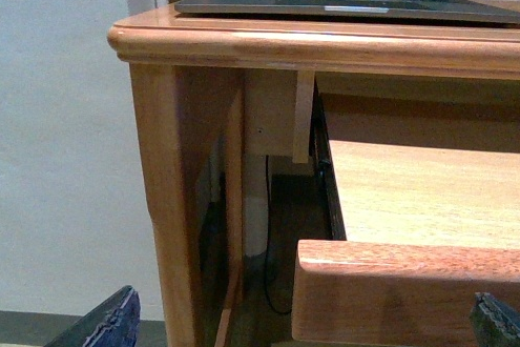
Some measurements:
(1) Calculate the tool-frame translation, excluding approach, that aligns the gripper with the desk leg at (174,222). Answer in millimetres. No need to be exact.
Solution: Left: 95 mm, down: 131 mm.
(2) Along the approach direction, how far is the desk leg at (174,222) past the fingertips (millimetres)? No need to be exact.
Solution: 261 mm.
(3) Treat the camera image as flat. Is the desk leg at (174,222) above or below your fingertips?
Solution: Above.
